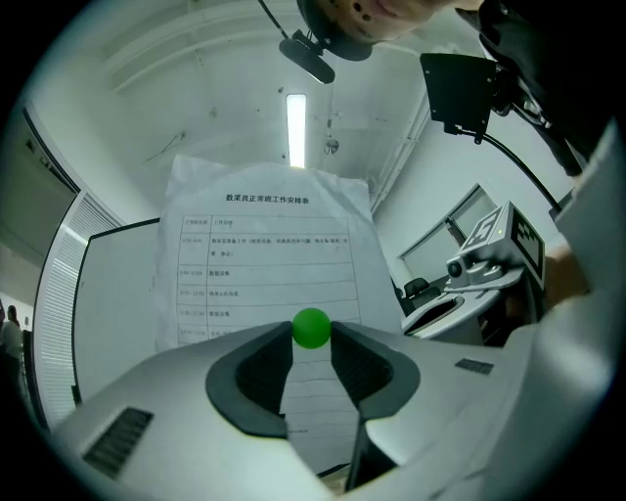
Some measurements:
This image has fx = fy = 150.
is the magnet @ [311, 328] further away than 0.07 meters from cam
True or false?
true

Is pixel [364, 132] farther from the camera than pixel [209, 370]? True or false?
true

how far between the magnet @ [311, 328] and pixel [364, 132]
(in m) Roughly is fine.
2.7 meters

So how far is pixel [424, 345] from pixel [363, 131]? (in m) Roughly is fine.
2.7 meters

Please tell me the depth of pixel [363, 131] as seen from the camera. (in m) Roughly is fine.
1.8 meters

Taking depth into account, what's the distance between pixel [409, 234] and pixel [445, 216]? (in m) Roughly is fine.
0.8 meters

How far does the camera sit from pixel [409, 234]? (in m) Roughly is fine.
2.5 meters

